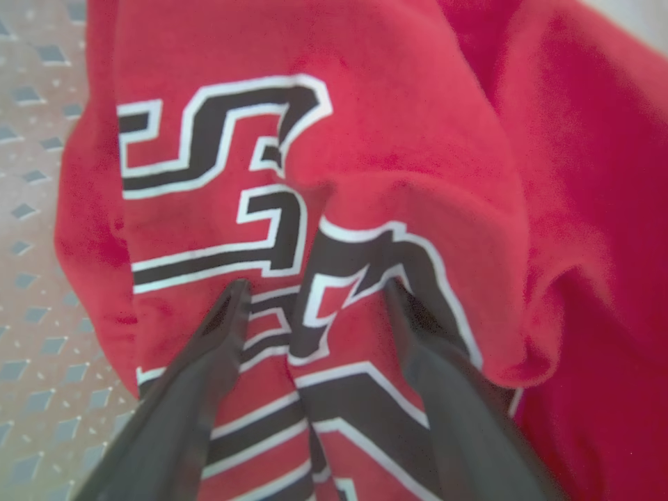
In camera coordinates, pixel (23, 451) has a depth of 4.5 in.
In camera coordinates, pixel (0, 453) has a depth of 4.2 in.
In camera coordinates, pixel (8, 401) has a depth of 4.6 in.
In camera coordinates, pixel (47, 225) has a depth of 5.3 in.
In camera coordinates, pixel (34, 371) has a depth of 5.1 in.
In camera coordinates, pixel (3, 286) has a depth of 4.9 in.
